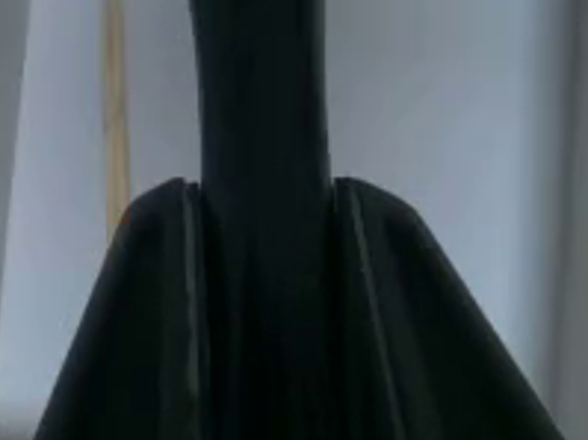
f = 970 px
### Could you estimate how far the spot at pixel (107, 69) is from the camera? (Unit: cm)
57.9 cm.

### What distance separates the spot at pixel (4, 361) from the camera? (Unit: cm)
57.3 cm.

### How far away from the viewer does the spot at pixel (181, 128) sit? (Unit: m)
0.580 m.

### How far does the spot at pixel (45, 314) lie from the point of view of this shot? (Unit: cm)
57.4 cm.

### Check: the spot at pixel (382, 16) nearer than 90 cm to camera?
Yes.

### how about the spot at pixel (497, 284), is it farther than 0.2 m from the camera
Yes.

